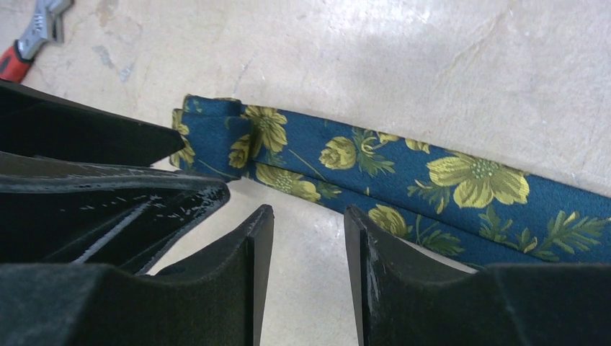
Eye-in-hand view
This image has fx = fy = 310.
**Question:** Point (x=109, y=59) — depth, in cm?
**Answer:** 30.2 cm

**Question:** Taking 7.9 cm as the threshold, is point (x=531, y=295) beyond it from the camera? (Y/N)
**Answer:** N

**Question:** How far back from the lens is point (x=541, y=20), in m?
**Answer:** 0.137 m

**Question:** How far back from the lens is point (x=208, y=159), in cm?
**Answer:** 18.1 cm

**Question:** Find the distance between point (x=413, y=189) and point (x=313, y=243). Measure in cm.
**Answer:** 7.8 cm

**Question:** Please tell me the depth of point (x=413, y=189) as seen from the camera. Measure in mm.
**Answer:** 158 mm

